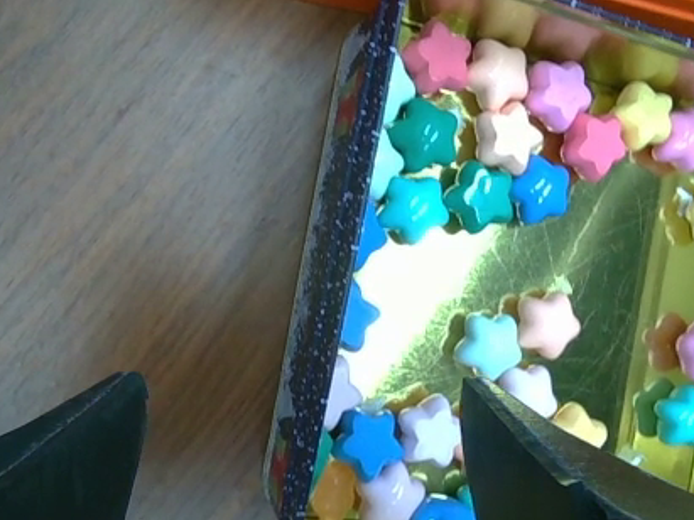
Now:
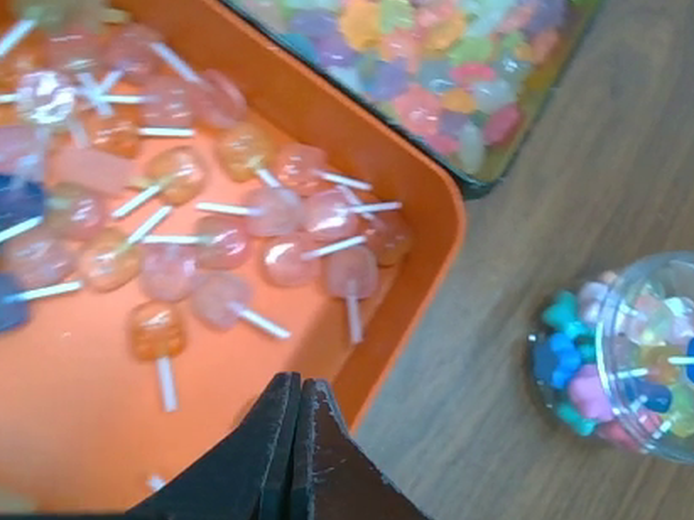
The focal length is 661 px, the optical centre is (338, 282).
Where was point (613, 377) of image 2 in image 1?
out of view
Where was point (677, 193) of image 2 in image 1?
out of view
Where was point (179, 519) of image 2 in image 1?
on the gripper
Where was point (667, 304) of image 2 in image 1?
out of view
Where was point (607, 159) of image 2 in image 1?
out of view
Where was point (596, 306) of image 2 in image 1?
out of view
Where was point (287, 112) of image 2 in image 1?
out of view
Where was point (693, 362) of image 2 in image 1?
out of view
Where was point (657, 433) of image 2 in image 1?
out of view
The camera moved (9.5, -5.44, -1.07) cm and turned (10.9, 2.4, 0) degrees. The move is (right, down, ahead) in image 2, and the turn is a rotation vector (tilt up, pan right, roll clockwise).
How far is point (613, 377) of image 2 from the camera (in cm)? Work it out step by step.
Same point in image 1: out of view, so can't triangulate
Depth by eye ~ 27.0 cm
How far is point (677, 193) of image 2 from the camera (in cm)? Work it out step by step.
Same point in image 1: out of view, so can't triangulate
Depth by eye ~ 34.1 cm
